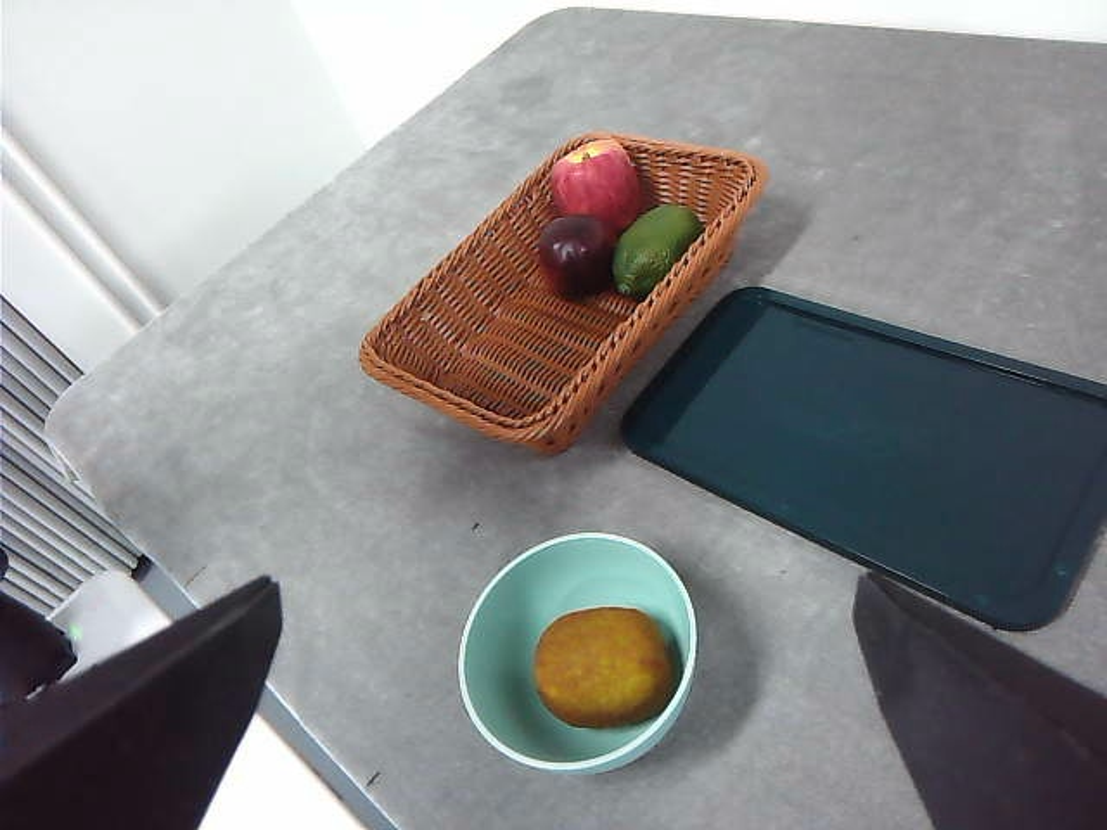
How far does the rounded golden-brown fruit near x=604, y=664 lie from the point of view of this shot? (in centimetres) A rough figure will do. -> around 39 centimetres
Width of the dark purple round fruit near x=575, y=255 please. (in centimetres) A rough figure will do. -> around 6 centimetres
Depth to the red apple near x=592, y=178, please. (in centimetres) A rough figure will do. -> around 60 centimetres
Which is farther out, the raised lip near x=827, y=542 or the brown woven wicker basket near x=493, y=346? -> the brown woven wicker basket
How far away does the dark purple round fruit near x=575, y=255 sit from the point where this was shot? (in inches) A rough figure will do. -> around 22 inches
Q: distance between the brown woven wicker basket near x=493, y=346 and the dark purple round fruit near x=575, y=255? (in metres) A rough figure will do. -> around 0.10 metres
